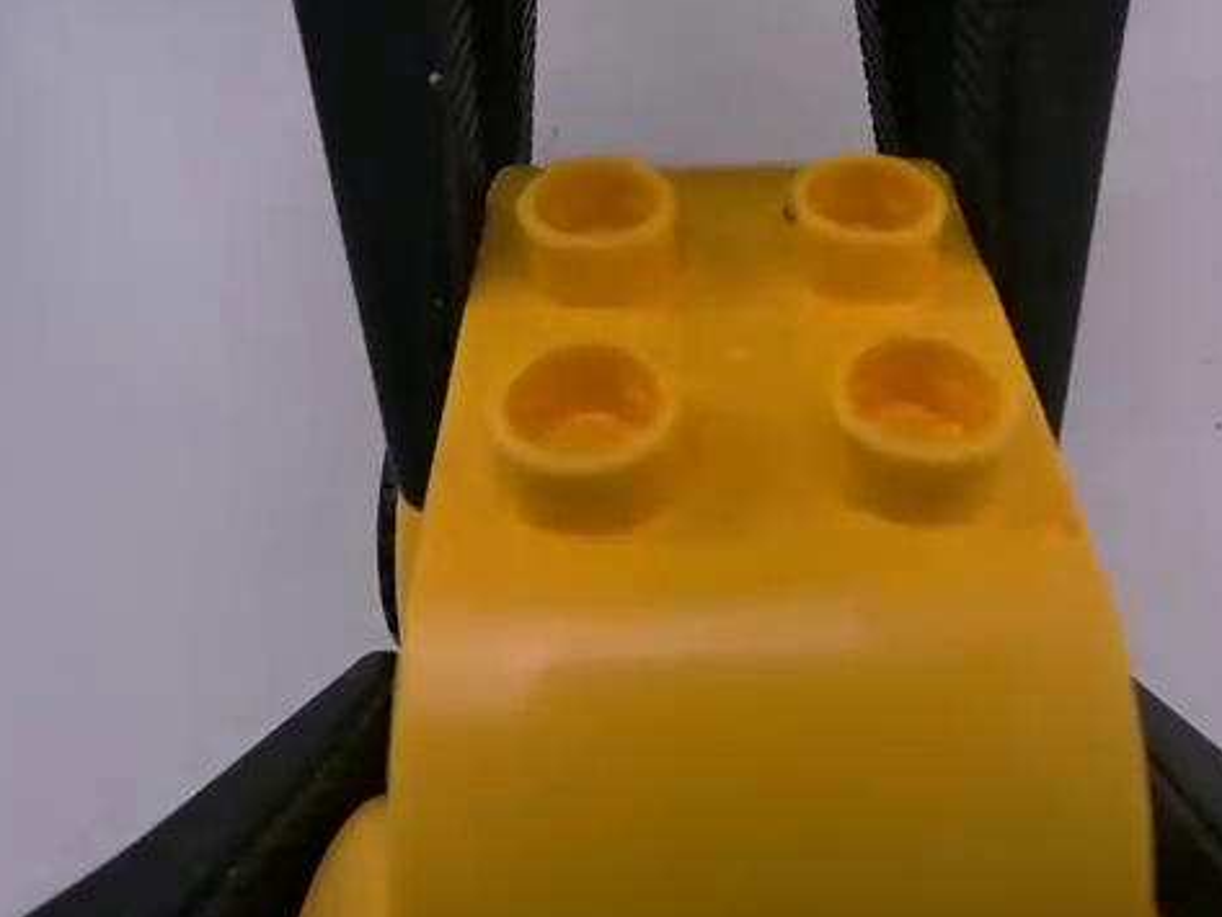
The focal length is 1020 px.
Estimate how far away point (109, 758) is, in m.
0.103
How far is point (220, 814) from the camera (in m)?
0.064
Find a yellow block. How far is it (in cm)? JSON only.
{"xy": [763, 665], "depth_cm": 5.2}
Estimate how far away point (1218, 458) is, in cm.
13.3
